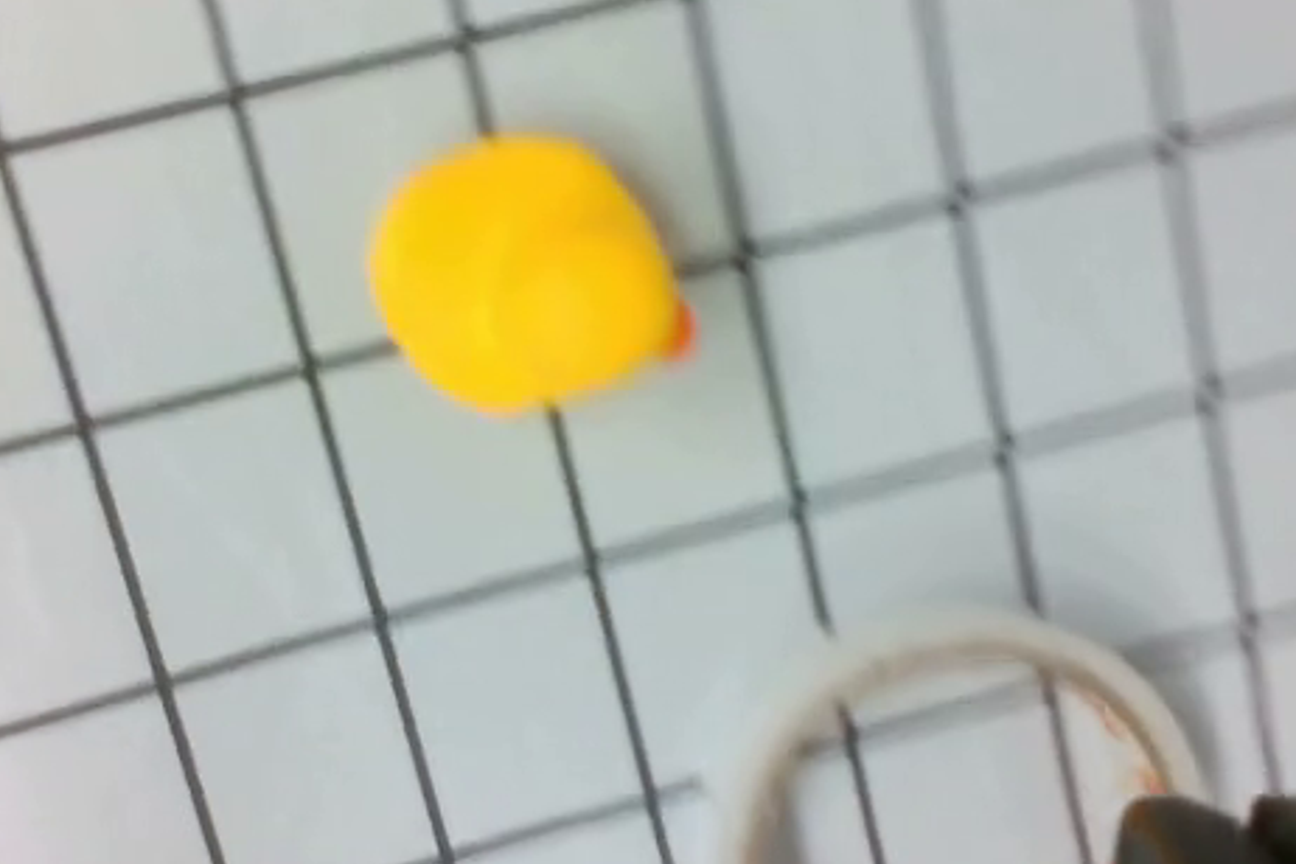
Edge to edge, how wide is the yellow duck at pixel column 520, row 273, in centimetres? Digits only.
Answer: 4.9
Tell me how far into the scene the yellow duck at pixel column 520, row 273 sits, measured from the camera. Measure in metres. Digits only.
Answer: 0.280
